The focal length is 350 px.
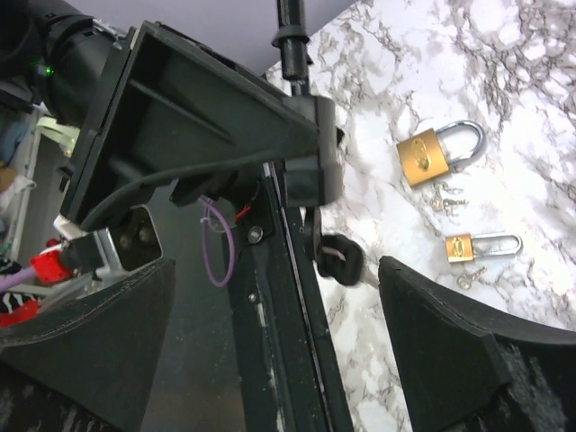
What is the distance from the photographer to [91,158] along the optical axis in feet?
0.511

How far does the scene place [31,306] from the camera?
0.944 metres

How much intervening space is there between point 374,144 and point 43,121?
0.671 metres

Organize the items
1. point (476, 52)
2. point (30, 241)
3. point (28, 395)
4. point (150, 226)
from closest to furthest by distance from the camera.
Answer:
point (28, 395), point (150, 226), point (476, 52), point (30, 241)

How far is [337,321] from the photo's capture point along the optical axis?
1.502ft

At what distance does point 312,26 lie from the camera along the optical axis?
26.46 inches

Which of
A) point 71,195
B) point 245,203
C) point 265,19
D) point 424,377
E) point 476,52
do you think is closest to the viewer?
point 424,377

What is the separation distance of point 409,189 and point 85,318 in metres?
0.429

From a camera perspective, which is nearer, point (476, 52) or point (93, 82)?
point (93, 82)

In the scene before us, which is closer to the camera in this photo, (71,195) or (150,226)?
(71,195)

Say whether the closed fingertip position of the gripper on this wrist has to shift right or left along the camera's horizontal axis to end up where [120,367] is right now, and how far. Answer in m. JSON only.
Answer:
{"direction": "left", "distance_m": 0.043}

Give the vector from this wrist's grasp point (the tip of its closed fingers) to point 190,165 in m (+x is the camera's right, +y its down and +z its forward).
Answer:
(-0.039, -0.043, 0.010)

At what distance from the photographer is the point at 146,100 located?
15.4 centimetres

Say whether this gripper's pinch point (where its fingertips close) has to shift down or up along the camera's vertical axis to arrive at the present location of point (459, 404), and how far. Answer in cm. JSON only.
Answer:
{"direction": "down", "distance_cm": 2.2}

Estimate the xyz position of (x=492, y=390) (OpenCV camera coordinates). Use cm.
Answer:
(3.8, 3.2, 6.5)

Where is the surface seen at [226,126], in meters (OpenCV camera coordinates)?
(-0.027, -0.039, 0.150)

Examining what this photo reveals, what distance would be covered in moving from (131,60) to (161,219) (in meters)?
0.663

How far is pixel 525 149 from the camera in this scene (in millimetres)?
392

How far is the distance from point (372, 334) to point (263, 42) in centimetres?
58.2

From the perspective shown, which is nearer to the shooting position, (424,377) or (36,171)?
(424,377)

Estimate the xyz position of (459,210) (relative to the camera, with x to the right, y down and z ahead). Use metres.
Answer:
(0.199, -0.009, 0.414)

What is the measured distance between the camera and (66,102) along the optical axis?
0.183 metres

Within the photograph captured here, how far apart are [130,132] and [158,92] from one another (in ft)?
0.080

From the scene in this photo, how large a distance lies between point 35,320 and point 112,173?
0.094m

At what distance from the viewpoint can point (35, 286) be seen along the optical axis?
1871 mm

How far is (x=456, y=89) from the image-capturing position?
18.20 inches

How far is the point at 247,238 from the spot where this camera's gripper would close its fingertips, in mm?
449
